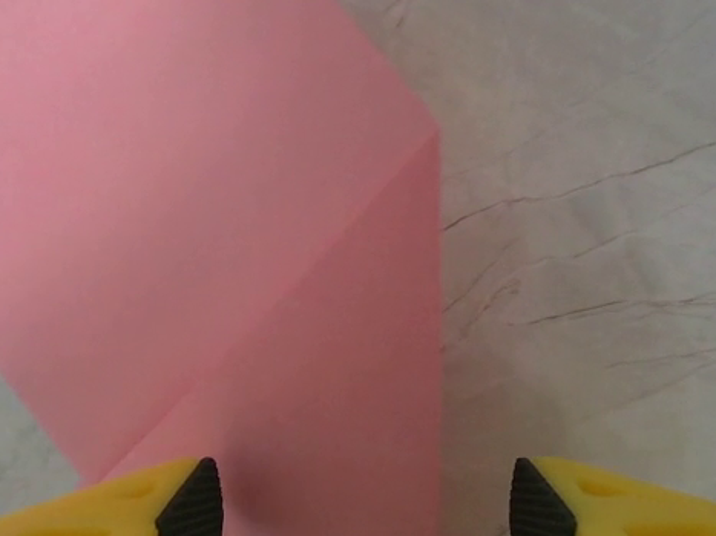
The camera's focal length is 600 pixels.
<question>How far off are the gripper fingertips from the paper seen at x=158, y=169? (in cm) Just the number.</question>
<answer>7.7</answer>
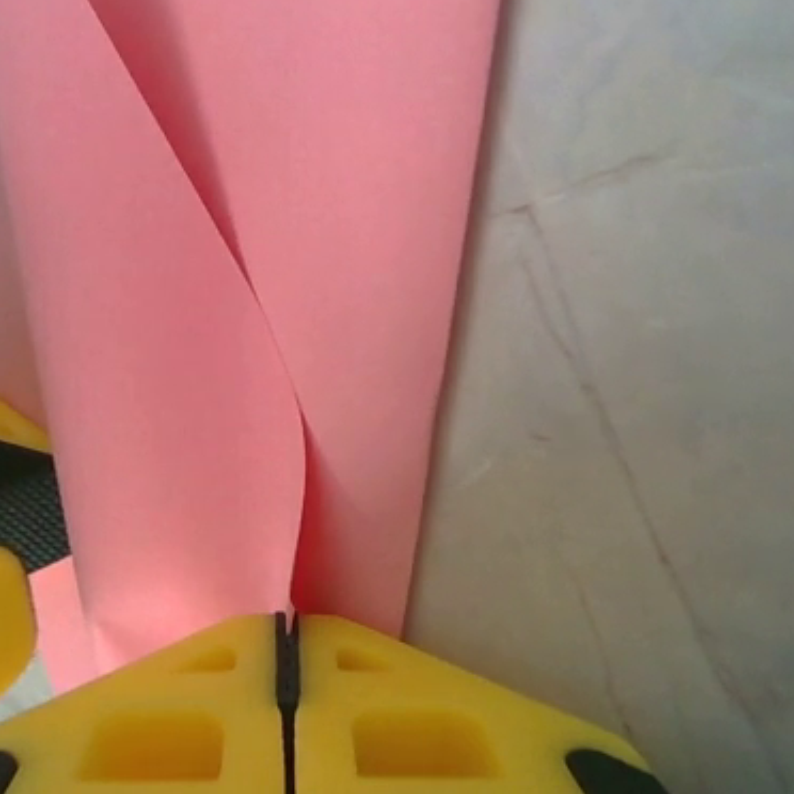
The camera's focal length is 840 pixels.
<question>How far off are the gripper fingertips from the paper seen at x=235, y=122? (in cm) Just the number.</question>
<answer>5.9</answer>
